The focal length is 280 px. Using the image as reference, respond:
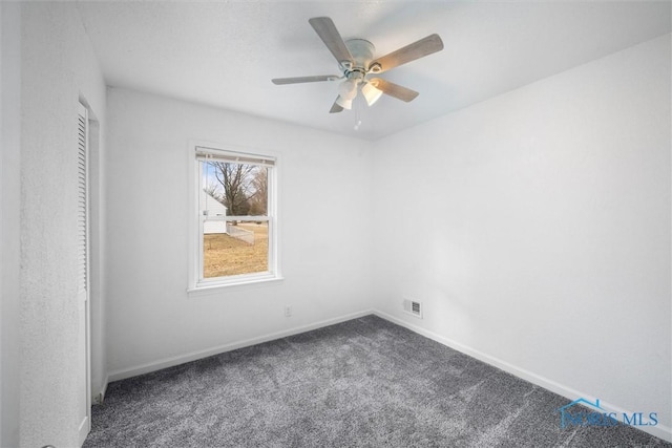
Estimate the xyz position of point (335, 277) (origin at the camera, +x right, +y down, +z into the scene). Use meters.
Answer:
(-0.01, 0.71, 3.66)

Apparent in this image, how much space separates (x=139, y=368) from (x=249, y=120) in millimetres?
2580

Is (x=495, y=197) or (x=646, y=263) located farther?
(x=495, y=197)

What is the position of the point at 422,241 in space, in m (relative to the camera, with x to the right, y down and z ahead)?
(1.03, 0.21, 3.30)

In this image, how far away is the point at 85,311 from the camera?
1802 millimetres

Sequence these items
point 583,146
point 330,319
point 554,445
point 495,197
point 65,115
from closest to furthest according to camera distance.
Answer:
point 65,115, point 554,445, point 583,146, point 495,197, point 330,319

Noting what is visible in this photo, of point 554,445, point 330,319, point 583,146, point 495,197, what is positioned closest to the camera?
point 554,445

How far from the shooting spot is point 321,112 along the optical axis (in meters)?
2.96

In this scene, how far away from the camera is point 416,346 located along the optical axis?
117 inches

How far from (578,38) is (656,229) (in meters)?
1.31

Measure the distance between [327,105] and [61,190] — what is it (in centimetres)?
218

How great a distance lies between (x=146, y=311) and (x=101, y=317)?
43cm

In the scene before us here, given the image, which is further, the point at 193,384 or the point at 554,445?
the point at 193,384

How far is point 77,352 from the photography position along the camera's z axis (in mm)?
1384

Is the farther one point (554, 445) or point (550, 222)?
point (550, 222)

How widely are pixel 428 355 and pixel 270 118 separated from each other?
9.88 feet

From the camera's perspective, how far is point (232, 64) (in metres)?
2.04

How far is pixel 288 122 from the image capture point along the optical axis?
10.6 feet

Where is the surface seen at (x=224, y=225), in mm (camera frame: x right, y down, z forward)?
(-1203, 11, 2990)

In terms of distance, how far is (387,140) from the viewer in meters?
3.74

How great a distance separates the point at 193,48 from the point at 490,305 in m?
3.20

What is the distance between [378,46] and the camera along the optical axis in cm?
182

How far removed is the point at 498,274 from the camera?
2584 mm
